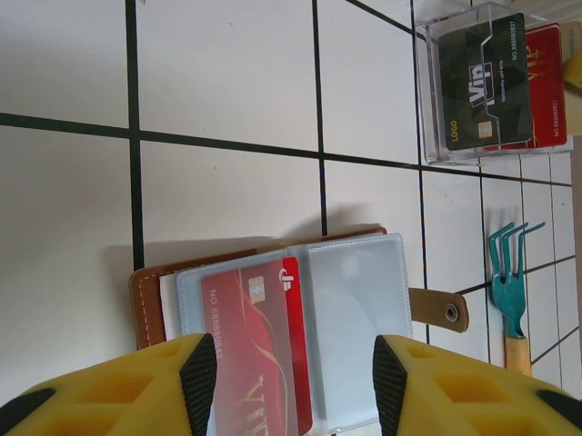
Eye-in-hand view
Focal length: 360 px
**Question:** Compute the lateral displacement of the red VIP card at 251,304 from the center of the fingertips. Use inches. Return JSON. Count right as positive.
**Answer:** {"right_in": -0.7}

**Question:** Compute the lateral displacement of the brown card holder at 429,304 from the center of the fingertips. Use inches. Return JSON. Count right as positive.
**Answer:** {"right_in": 3.2}

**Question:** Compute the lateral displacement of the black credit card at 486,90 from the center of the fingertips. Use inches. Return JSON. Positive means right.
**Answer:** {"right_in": 5.1}

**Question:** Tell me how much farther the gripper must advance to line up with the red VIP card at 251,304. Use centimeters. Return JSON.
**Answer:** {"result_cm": 5.1}

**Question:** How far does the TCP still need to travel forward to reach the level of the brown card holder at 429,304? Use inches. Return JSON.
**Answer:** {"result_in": 4.0}

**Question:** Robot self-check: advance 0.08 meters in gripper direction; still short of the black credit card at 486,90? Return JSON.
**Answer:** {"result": true}

